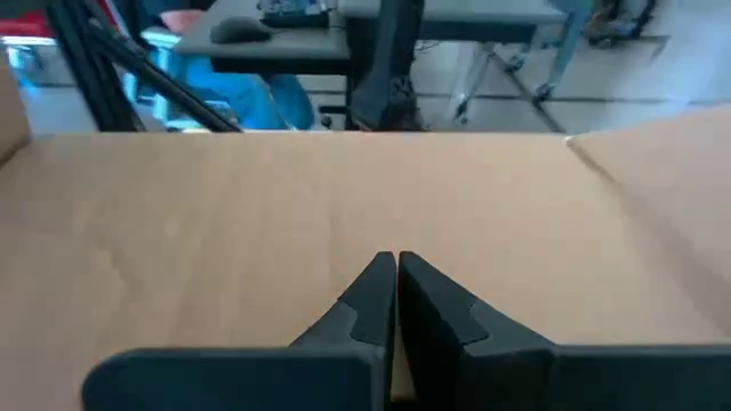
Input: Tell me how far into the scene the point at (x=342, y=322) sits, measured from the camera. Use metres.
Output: 0.064 metres
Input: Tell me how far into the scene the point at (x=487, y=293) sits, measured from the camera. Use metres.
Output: 0.121 metres
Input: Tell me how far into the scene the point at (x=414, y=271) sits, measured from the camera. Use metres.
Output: 0.088 metres
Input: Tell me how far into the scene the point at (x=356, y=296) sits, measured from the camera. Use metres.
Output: 0.074 metres
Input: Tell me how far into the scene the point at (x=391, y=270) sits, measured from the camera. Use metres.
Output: 0.089 metres
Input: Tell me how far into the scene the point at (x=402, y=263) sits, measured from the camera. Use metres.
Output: 0.095 metres
